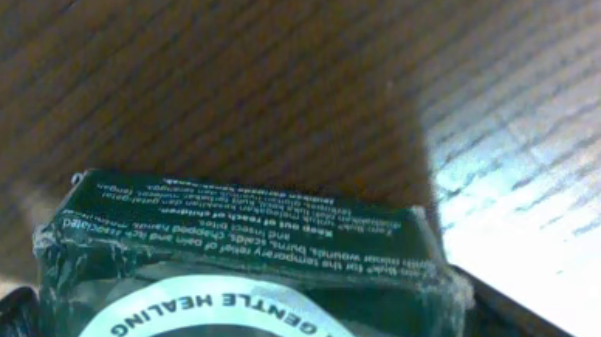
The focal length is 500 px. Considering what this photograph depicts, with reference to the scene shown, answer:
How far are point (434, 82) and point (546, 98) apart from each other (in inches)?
0.75

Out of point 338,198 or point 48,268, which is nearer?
point 48,268

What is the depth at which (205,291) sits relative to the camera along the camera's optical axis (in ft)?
0.236

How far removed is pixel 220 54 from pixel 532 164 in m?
0.058

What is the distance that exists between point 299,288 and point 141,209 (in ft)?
0.092

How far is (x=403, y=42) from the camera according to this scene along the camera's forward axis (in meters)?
0.086

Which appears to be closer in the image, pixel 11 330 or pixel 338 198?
pixel 11 330

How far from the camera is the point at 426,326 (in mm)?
77

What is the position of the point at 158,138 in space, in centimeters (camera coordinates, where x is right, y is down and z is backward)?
(-2.6, -0.5, -8.9)

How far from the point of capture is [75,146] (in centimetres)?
8.9

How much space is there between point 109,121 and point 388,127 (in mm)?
50

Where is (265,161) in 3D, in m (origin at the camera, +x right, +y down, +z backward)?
(-0.007, -0.001, -0.092)

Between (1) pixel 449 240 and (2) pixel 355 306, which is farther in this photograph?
(1) pixel 449 240

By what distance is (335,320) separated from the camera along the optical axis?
7.5cm

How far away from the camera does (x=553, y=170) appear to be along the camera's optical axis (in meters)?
0.097

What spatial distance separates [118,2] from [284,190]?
0.146 ft

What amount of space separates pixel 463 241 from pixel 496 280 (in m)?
0.011

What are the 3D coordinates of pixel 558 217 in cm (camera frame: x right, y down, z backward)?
(4.7, 0.9, -10.1)

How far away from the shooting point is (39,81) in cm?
8.3

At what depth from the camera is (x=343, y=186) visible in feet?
0.313

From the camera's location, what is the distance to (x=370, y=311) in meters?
0.075
